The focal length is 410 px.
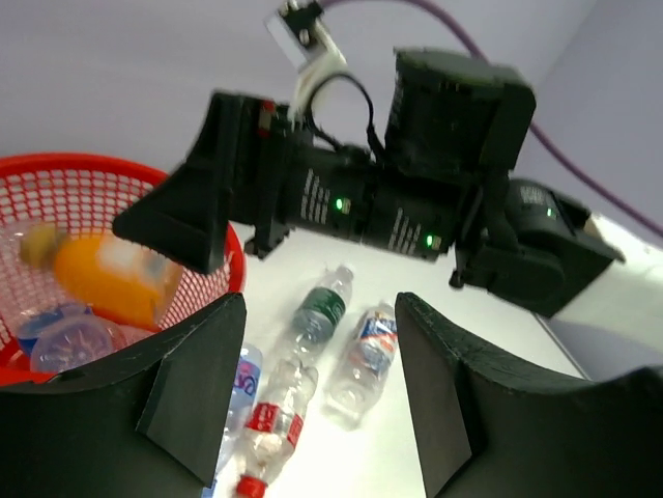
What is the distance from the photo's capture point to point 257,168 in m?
0.227

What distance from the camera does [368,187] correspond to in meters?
0.237

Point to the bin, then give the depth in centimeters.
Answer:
[84,165], 38.6 centimeters

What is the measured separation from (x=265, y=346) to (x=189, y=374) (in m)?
0.493

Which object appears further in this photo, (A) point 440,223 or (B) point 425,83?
(A) point 440,223

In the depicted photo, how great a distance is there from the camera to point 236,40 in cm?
62.1

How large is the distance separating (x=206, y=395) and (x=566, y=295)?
0.730ft

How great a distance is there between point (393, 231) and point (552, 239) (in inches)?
3.47

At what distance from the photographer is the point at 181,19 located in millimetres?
571

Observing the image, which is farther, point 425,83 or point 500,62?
point 500,62

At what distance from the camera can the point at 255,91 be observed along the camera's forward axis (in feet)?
2.267

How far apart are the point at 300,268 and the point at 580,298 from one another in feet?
1.671

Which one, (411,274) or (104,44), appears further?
(411,274)

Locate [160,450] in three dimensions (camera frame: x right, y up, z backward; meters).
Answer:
(-0.034, -0.038, -0.079)

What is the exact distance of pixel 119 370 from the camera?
7.7 centimetres

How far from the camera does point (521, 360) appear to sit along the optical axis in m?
0.083

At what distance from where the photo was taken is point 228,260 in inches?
14.80

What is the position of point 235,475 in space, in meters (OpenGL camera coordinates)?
(-0.107, -0.238, -0.435)
